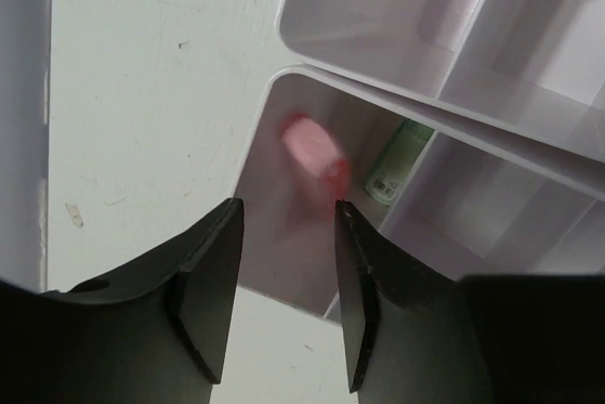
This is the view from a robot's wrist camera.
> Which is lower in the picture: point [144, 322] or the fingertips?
point [144, 322]
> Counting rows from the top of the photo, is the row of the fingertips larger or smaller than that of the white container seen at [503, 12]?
larger
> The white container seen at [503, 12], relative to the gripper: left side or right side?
right
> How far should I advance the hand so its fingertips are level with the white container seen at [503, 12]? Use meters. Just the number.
0.101
